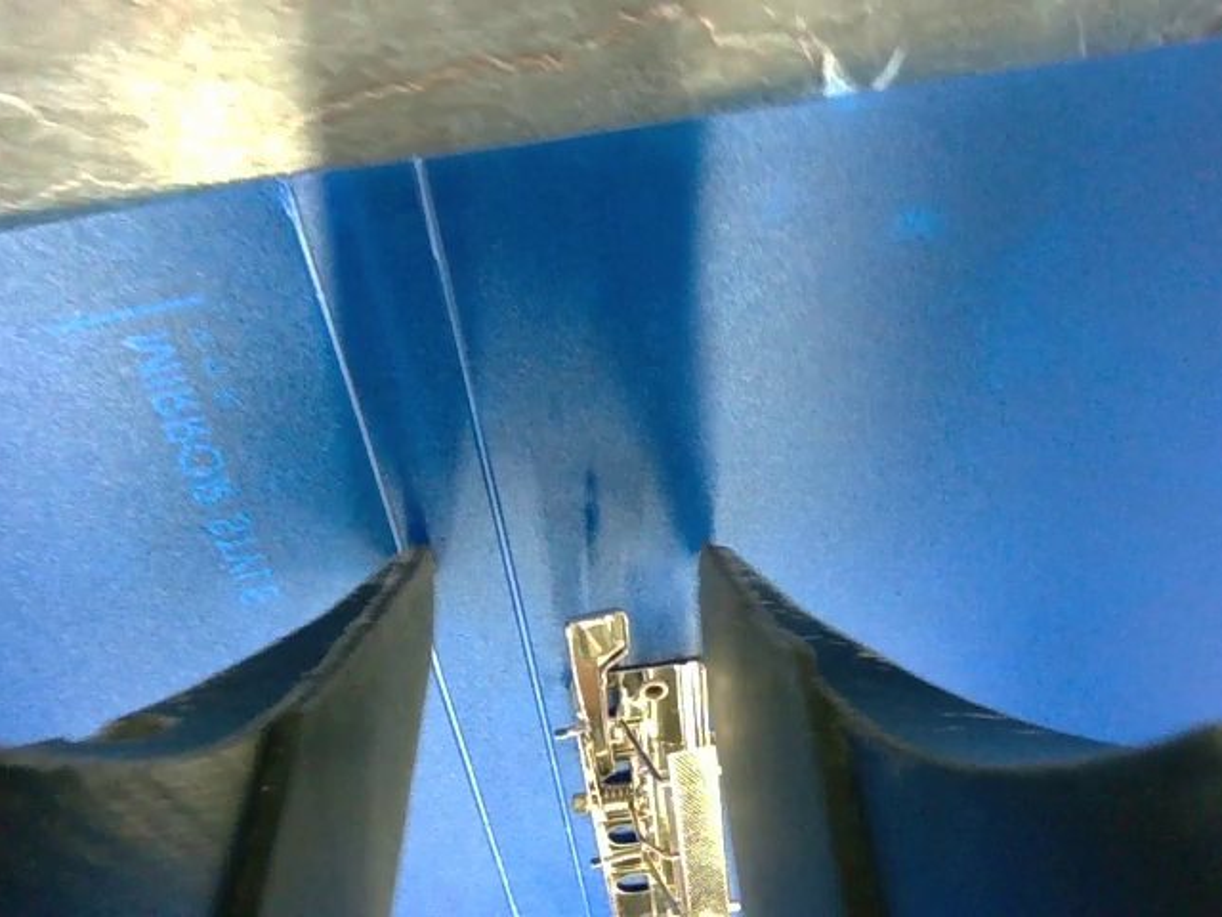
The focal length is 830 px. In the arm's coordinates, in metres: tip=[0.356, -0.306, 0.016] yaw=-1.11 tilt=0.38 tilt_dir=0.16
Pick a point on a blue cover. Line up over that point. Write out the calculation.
Blue cover: pixel (925, 339)
Going straight down, the gripper lands at: (562, 548)
Offset right in the image: about 0.062 m
Offset up in the image: about 0.039 m
Image right, in the arm's axes = (cos(yaw), sin(yaw)) = (cos(-1.11), sin(-1.11)) = (0.445, -0.896)
Image up, in the arm's axes = (-sin(yaw), cos(yaw)) = (0.896, 0.445)
Move = offset right * image right + offset up * image up = 0.062 * (0.445, -0.896) + 0.039 * (0.896, 0.445) = (0.063, -0.038) m
Goal = tip + move = (0.356, -0.306) + (0.063, -0.038) = (0.419, -0.344) m
Distance to move = sqrt(0.063^2 + (-0.038)^2) = 0.074 m
Already lined up (within 0.02 m)? 0.074 >= 0.02, so no
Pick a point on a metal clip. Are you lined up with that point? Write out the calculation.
Metal clip: pixel (650, 801)
Going straight down, the gripper lands at: (562, 548)
Offset right in the image: about 0.019 m
Offset up in the image: about -0.073 m
Image right, in the arm's axes = (cos(yaw), sin(yaw)) = (cos(-1.11), sin(-1.11)) = (0.445, -0.896)
Image up, in the arm's axes = (-sin(yaw), cos(yaw)) = (0.896, 0.445)
Move = offset right * image right + offset up * image up = 0.019 * (0.445, -0.896) + (-0.073) * (0.896, 0.445) = (-0.057, -0.050) m
Goal = tip + move = (0.356, -0.306) + (-0.057, -0.050) = (0.299, -0.356) m
Distance to move = sqrt((-0.057)^2 + (-0.050)^2) = 0.076 m
Lined up (within 0.02 m)? 0.076 >= 0.02, so no
